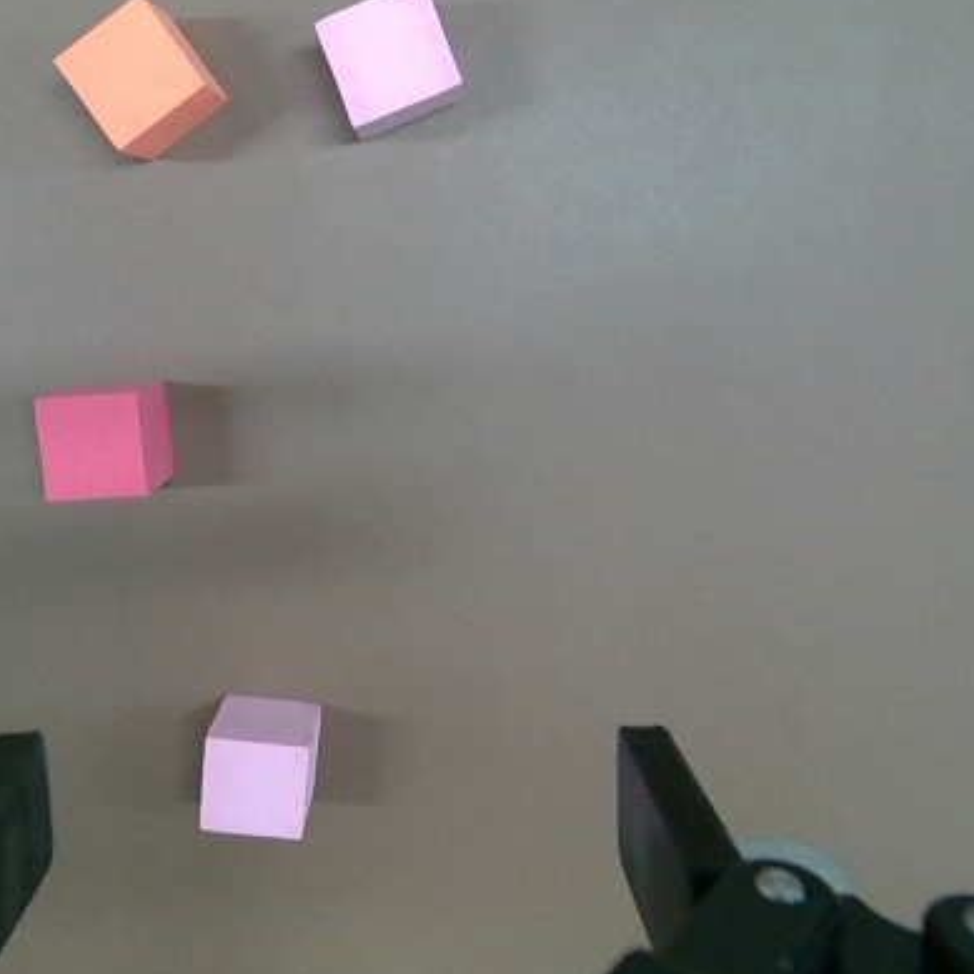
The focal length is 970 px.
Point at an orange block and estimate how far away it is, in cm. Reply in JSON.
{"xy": [133, 71], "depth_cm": 51.7}
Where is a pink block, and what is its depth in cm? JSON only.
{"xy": [384, 46], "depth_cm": 51.4}
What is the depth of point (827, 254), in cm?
57.1
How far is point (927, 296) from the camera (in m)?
0.571
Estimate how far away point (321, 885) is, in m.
0.647
